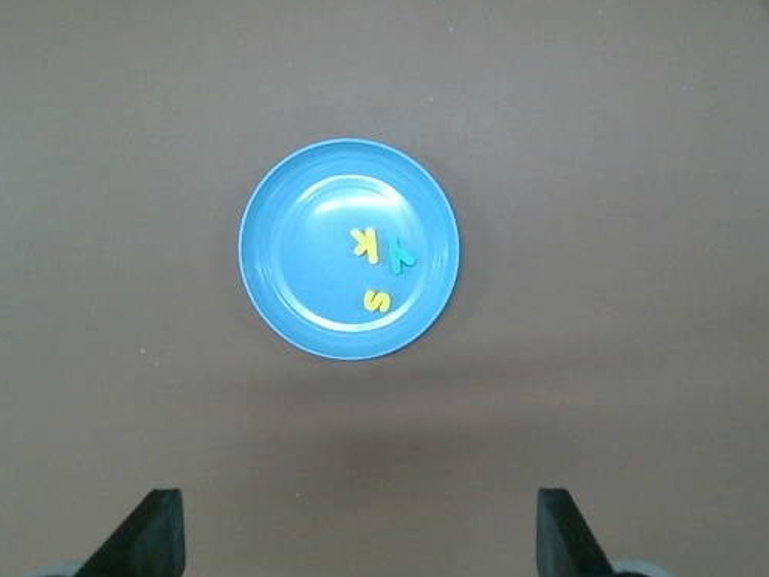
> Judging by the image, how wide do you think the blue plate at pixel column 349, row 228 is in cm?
~19.7 cm
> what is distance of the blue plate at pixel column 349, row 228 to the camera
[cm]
~55.0 cm
